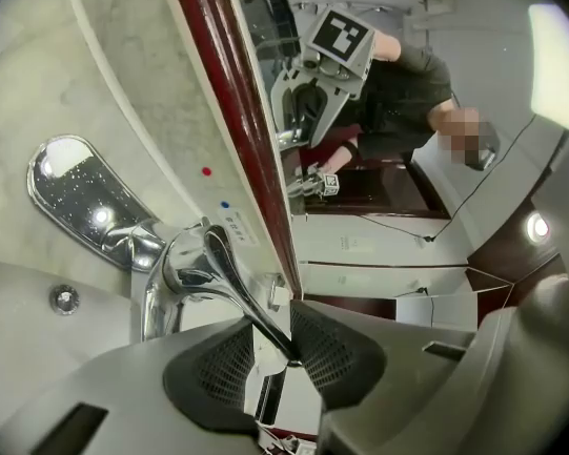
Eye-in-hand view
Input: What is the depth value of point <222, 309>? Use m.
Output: About 0.286 m.
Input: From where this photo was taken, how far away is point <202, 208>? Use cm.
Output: About 20.7 cm.
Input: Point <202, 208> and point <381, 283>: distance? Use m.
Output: About 0.905 m.
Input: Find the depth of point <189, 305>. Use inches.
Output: About 7.9 in.
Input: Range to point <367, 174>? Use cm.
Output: About 135.6 cm.
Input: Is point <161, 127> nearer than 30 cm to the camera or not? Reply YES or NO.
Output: YES.
